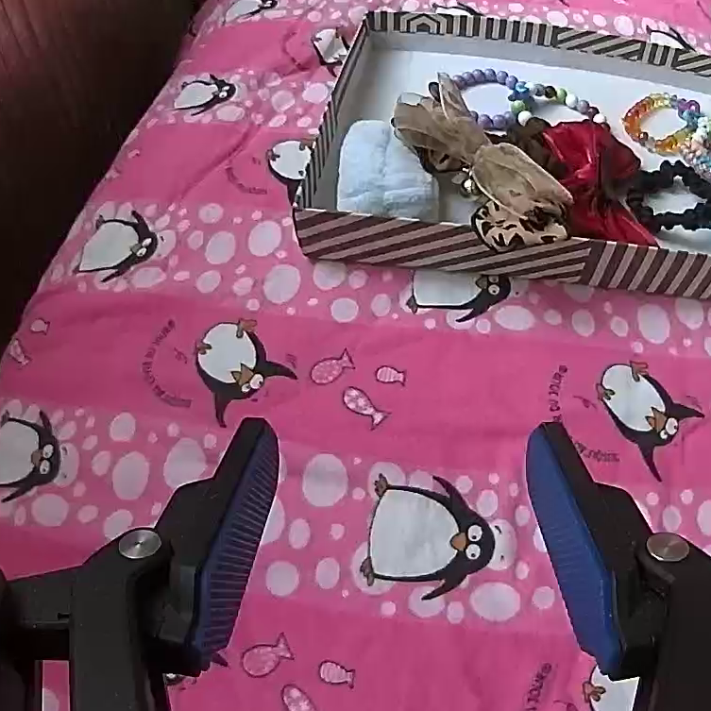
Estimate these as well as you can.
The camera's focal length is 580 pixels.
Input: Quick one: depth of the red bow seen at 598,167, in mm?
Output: It's about 311mm away.
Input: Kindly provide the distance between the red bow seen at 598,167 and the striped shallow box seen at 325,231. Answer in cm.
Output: 15.7cm
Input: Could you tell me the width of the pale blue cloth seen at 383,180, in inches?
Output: Roughly 1.7in.
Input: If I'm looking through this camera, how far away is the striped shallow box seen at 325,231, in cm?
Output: Roughly 28.2cm from the viewpoint.
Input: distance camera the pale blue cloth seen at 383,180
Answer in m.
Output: Looks like 0.276m.
